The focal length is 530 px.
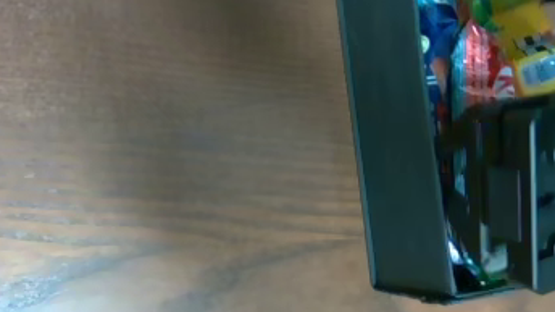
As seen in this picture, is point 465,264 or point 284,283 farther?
point 284,283

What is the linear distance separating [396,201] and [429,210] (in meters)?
0.03

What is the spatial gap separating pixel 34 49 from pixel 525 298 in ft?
1.06

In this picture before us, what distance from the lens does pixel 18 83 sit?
273mm

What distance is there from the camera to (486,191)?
0.19 meters

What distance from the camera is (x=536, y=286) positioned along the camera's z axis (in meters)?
0.17

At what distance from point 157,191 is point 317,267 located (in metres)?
0.10

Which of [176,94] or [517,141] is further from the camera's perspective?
[176,94]

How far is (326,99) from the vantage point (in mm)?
315

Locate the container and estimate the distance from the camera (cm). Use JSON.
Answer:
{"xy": [389, 126], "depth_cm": 27.5}

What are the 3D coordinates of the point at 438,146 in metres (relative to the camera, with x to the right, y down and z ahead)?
(0.076, -0.004, 0.245)

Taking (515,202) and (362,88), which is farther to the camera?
(362,88)

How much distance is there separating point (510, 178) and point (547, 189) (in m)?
0.01

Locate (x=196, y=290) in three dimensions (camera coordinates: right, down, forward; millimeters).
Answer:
(-43, 72, 278)

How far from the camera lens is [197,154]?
29.0 centimetres

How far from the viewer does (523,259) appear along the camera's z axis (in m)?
0.17

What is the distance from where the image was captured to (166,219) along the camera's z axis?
28.0cm

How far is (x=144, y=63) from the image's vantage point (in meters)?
0.29
